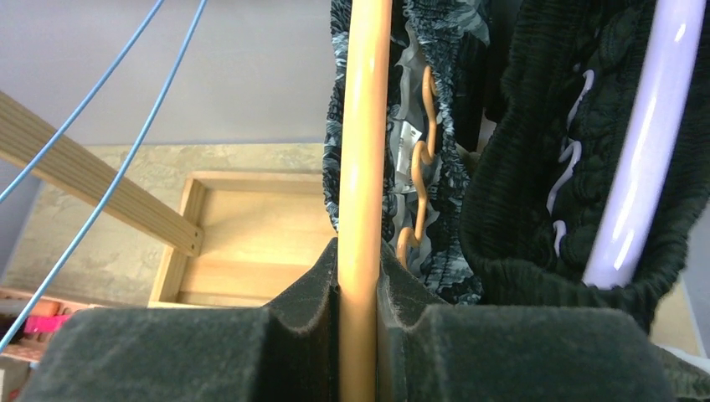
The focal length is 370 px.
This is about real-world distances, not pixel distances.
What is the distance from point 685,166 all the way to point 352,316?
0.118m

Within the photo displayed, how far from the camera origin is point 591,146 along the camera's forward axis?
0.165 m

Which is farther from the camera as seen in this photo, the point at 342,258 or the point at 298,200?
the point at 298,200

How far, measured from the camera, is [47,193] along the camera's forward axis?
27.47 inches

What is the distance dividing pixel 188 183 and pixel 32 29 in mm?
275

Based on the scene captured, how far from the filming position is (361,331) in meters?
0.095

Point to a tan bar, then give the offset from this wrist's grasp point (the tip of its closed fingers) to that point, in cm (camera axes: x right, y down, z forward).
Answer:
(364, 126), offset (0.2, -3.7, -5.1)

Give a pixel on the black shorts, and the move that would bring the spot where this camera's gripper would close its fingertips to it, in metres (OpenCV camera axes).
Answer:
[535, 167], offset (0.088, -0.035, 0.031)

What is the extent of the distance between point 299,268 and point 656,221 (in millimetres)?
523

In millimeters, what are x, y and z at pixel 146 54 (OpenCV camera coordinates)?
(-296, -209, 492)

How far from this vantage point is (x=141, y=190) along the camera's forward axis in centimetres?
46.8

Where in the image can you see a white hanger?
[644, 151]

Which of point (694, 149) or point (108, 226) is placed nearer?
point (694, 149)

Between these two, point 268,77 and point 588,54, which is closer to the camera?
point 588,54

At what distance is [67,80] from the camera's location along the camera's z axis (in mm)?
554

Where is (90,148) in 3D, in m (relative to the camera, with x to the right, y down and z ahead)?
(-0.556, -0.119, 0.734)

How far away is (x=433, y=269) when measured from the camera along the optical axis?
199 millimetres

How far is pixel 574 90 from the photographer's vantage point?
0.595 ft

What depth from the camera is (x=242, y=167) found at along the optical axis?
26.55 inches

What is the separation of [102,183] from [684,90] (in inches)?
19.23
